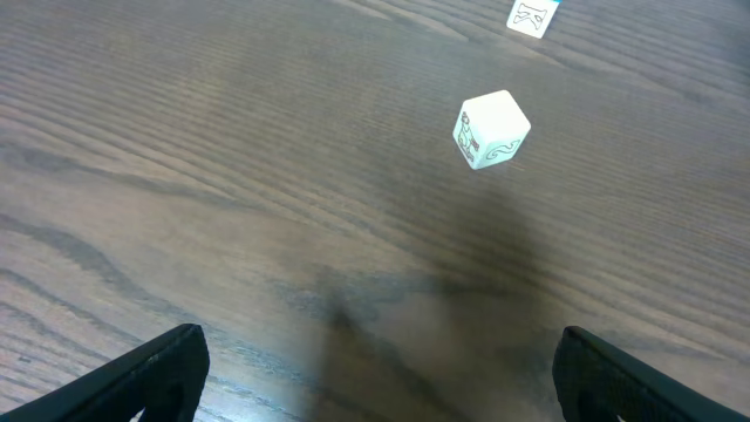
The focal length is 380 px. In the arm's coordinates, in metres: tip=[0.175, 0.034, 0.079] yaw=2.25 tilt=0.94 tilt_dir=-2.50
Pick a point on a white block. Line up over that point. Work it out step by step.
White block: at (493, 127)
Where the gripper would land: (363, 375)
Gap right in the picture ≈ 0.067 m
Gap up in the picture ≈ 0.123 m
Picture right, in the arm's axes = (cos(yaw), sin(yaw)) = (cos(2.25), sin(2.25)) = (-0.628, 0.778)
Picture up, in the arm's axes = (-sin(yaw), cos(yaw)) = (-0.778, -0.628)
Move = gap right × picture right + gap up × picture up = 0.067 × (-0.628, 0.778) + 0.123 × (-0.778, -0.628) = (-0.138, -0.025) m
Target = tip + move = (0.175, 0.034) + (-0.138, -0.025) = (0.037, 0.009) m
Length of the move = √((-0.138)² + (-0.025)²) = 0.140 m
Already lined up (within 0.02 m)? 0.140 ≥ 0.02, so no
